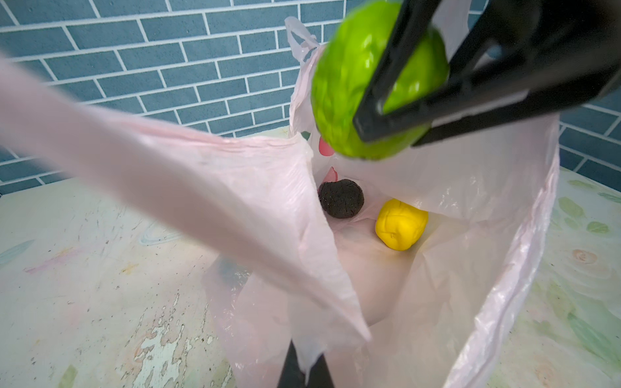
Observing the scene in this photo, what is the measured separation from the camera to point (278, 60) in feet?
1.980

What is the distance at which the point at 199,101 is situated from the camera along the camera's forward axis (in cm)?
57.6

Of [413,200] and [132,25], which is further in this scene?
[132,25]

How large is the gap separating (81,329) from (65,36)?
50.4 cm

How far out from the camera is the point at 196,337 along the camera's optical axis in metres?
0.250

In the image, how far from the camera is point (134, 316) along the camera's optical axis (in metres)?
0.269

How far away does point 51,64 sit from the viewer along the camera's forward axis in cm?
43.6

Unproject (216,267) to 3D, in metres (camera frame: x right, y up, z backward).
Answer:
(-0.140, -0.102, -0.318)

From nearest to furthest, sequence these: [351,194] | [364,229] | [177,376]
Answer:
[177,376] < [351,194] < [364,229]

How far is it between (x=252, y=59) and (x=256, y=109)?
0.114 meters

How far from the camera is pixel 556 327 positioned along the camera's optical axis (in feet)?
0.838

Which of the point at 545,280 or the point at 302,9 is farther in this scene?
the point at 302,9

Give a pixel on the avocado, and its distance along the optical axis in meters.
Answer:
(340, 199), 0.327 meters

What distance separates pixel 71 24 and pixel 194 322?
56.6cm

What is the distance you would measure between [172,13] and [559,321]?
0.788 m

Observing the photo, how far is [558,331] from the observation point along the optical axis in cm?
25.3

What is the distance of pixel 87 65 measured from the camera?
0.459 metres

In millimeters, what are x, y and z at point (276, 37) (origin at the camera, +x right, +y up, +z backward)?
(-87, 364, -576)
